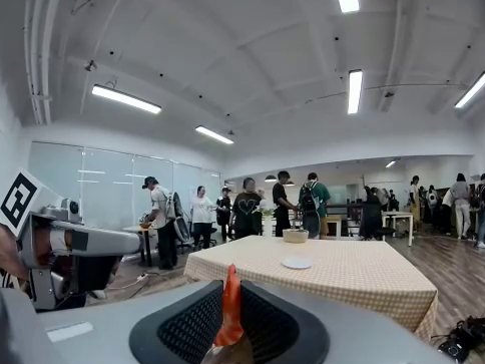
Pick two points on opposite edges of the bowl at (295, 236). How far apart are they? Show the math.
Real size ≈ 19.9 cm
Edge pixels: (283, 236), (308, 236)
Size in pixels = 308 - 283 = 25 px
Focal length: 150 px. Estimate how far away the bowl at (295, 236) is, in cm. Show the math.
Depth = focal length · real size / size in pixels = 150 · 19.9 / 25 = 119.4 cm
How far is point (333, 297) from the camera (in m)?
0.433
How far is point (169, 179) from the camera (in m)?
3.809
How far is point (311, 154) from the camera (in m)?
3.733
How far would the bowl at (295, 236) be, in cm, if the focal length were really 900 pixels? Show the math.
Depth = focal length · real size / size in pixels = 900 · 19.9 / 25 = 716.4 cm
